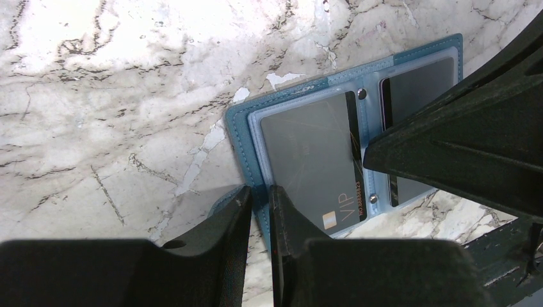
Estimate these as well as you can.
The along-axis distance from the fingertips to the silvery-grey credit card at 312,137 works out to 0.026 metres.
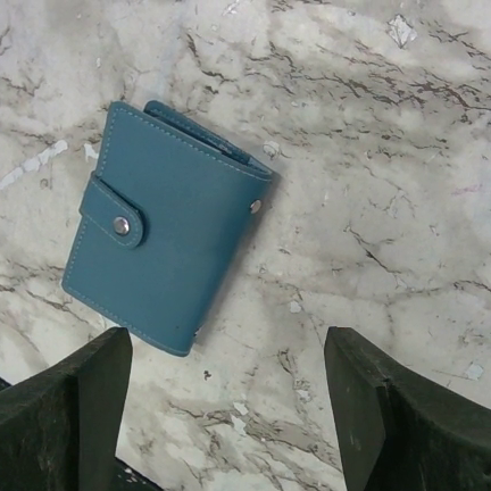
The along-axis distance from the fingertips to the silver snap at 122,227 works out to 0.084 metres.
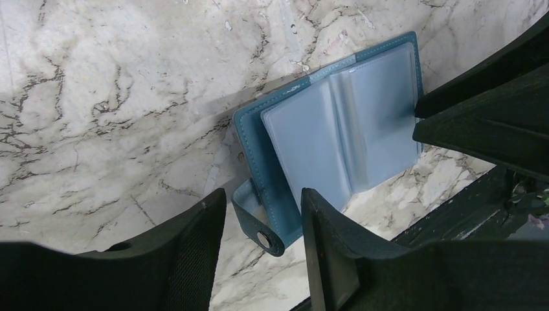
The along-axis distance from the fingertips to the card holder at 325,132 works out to 0.049 metres.
